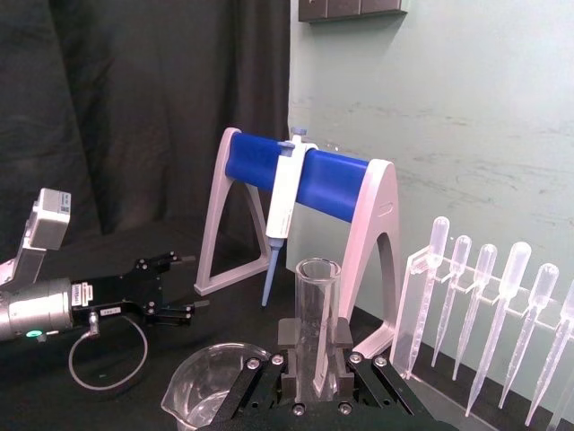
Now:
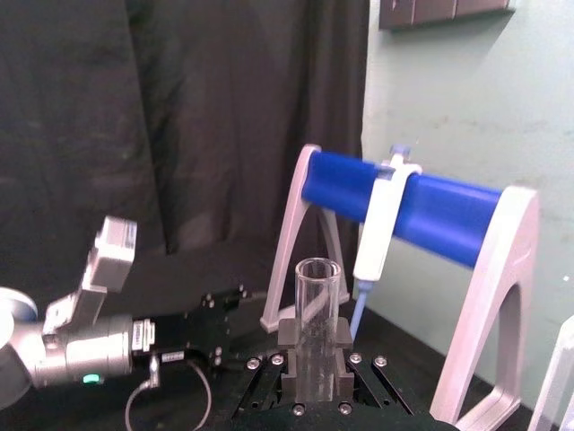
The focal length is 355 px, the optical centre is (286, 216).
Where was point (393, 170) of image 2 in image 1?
[292, 146]
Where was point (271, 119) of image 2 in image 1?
[201, 103]
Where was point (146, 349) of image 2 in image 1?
[85, 305]
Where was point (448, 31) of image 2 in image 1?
[357, 27]
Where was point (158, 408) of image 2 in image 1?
[99, 362]
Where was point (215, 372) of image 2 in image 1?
[150, 322]
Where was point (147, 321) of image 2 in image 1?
[85, 282]
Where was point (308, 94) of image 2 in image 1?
[235, 80]
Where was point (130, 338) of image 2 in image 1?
[69, 296]
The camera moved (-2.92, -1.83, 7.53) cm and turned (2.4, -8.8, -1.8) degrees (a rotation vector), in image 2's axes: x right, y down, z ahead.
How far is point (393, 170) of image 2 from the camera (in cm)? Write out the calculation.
In image 1: (292, 146)
Lens distortion: small
Corrected for the turn = (292, 146) rotated by (-2.4, 8.8, 1.8) degrees = (349, 162)
Shift in x = 349 − 393 = -44 px
Pixels from centre = 349 − 286 = 63 px
Depth = (focal length × move right − pixels from centre × move ahead) / shift = (355 × (-2.92) − 63 × 7.53) / (-44) = (-1036.6 − 474.39) / (-44) = -1510.99 / (-44) = 34.3 cm
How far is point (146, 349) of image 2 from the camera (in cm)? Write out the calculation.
In image 1: (85, 305)
Lens distortion: small
Corrected for the turn = (85, 305) rotated by (-2.4, 8.8, 1.8) degrees = (147, 309)
Shift in y = 309 − 349 = -40 px
Pixels from centre = 309 − 216 = 93 px
Depth = (focal length × move down − pixels from centre × move ahead) / shift = (355 × (-1.83) − 93 × 7.53) / (-40) = (-649.65 − 700.29) / (-40) = -1349.94 / (-40) = 33.7 cm
